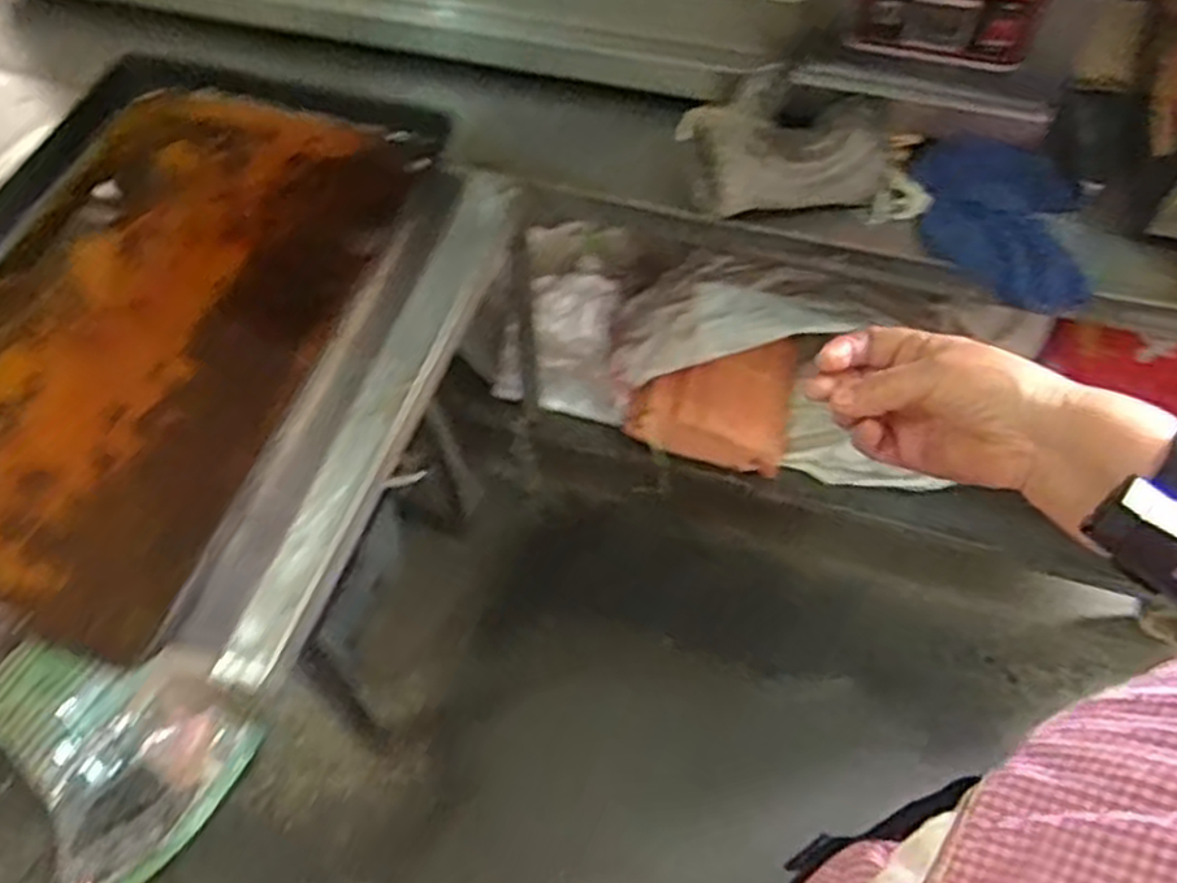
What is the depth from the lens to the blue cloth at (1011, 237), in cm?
90.0
